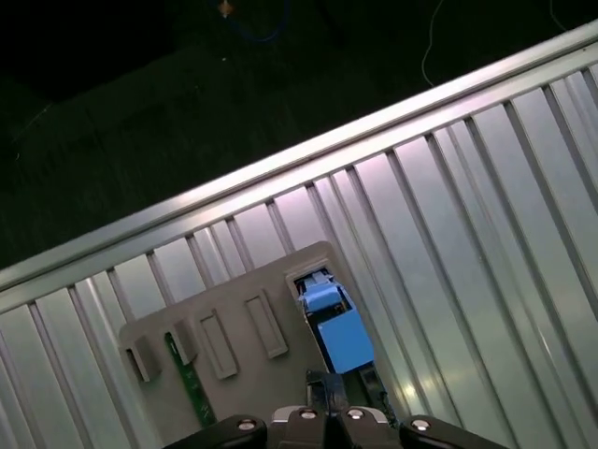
The real-world distance between point (96, 290) and point (99, 85) is approximately 1.04 m.
Seen from the camera, point (541, 334) lies at a depth of 0.33 m.
Between point (87, 179) and point (96, 290), the greater distance from the camera belongs to point (87, 179).
The estimated distance from point (87, 179) to point (541, 334) is 1.21 m.
As the crow flies, point (361, 40) to point (204, 54) is 0.49 m.
Comparing how far point (476, 170) and point (361, 40) are from the camera, the farther is point (361, 40).
Point (99, 85) lies at roughly 1.13 m from the camera.
Looking through the camera, point (204, 54) is about 1.14 m away.
